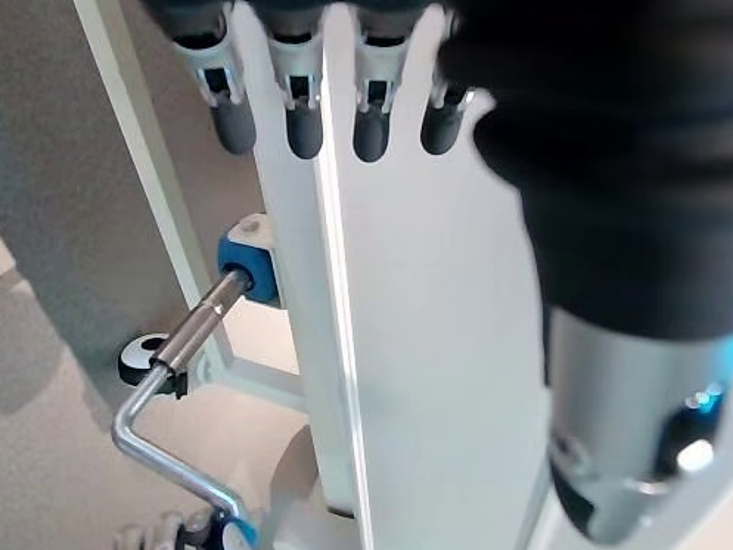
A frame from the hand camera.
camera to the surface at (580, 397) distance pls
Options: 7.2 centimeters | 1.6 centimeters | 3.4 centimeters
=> 7.2 centimeters
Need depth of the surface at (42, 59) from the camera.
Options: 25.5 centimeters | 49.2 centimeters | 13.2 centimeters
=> 49.2 centimeters
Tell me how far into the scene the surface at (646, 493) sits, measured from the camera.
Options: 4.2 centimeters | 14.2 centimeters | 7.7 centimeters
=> 7.7 centimeters
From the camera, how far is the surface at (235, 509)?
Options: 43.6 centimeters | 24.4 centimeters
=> 24.4 centimeters
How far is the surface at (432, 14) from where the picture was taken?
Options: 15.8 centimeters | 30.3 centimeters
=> 15.8 centimeters
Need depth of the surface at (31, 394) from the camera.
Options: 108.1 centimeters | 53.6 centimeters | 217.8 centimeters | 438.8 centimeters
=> 53.6 centimeters
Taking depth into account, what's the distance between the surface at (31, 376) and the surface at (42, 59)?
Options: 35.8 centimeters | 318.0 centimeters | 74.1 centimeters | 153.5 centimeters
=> 35.8 centimeters
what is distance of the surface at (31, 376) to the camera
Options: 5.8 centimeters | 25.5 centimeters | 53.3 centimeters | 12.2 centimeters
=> 53.3 centimeters
